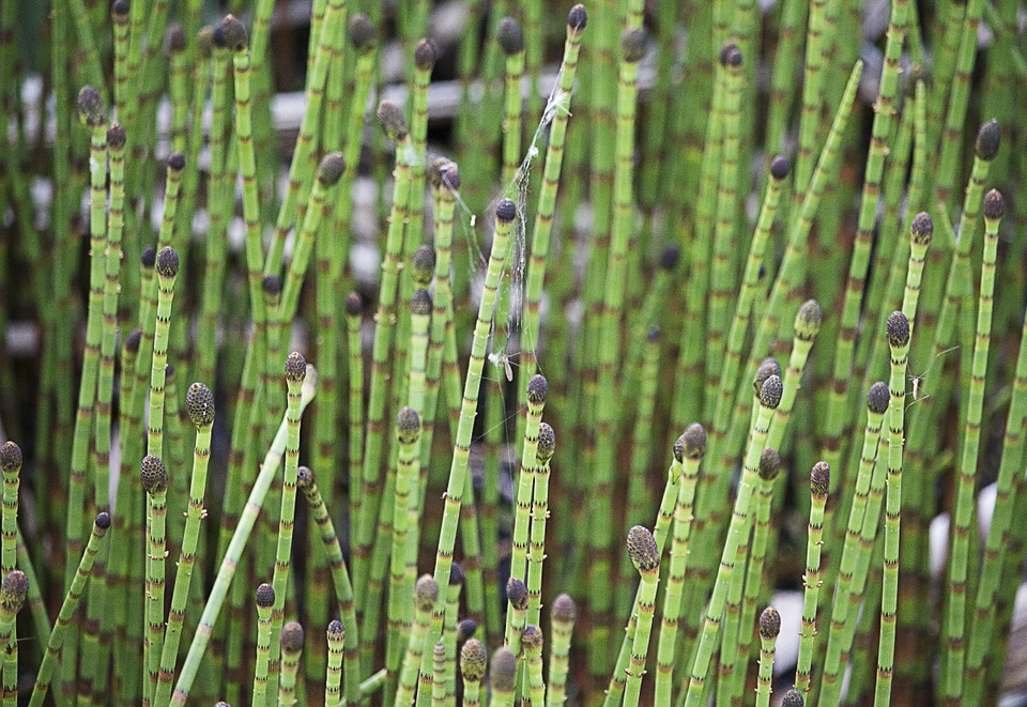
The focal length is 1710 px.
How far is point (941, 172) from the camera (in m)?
0.90
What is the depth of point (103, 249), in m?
0.79
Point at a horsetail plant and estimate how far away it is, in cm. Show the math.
Pixel: (968, 455)
Opposite edges: (947, 698), (994, 189)
Span in the image = sqrt((994 - 947)^2 + (698 - 189)^2) = 511 px
Real span ≈ 23.0 cm
Depth = focal length * real span / span in the image = 1710 * 23.0 / 511 = 77.0 cm
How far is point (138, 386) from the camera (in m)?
0.81
